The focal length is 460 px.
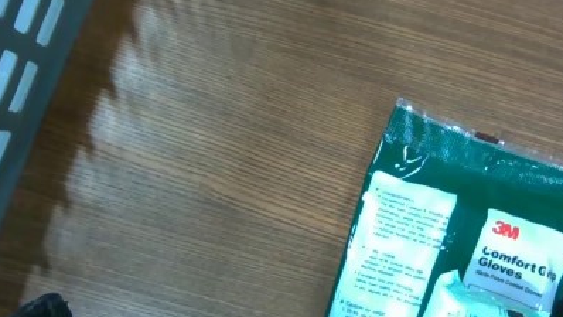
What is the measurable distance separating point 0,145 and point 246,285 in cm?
15.2

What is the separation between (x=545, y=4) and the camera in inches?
11.14

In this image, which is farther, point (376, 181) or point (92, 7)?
point (92, 7)

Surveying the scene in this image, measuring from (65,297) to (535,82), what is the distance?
0.32 m

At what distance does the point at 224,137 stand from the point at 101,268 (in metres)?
0.11

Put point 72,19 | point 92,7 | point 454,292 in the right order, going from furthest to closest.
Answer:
point 92,7, point 72,19, point 454,292

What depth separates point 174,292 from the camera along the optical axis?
0.924 feet

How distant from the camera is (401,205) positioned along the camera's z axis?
268mm

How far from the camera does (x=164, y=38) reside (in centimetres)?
29.0

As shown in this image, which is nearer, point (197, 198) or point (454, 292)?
point (454, 292)

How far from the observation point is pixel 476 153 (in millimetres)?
273

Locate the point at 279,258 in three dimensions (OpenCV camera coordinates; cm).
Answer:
(-0.1, 6.1, 28.0)

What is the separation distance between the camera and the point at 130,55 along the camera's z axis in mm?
290

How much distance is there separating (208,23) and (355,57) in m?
0.09

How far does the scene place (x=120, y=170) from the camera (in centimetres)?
28.7

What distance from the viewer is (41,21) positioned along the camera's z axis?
23.4cm

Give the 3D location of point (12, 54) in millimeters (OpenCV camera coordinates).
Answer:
(-123, -48, 217)

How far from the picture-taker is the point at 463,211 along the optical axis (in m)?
0.27

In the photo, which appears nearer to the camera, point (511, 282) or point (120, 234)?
point (511, 282)

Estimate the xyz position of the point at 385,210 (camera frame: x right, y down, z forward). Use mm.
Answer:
(62, 31, 268)

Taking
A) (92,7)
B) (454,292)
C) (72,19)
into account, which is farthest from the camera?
(92,7)

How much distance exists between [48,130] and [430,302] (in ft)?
0.82

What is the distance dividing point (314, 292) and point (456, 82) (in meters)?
0.16
